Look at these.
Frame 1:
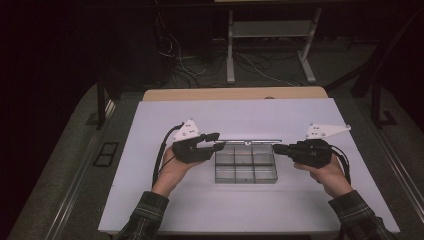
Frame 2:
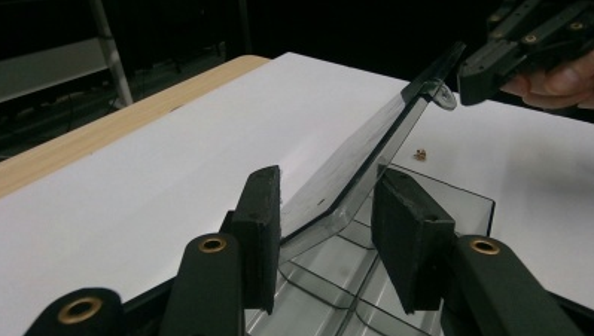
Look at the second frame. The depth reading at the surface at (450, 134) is 404 mm.
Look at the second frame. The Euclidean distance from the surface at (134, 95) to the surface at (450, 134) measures 1935 mm.
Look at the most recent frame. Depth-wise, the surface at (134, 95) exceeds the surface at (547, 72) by 1694 mm.
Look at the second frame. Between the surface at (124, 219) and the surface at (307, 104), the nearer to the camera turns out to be the surface at (124, 219).
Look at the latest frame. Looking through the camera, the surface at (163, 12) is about 2123 mm away.
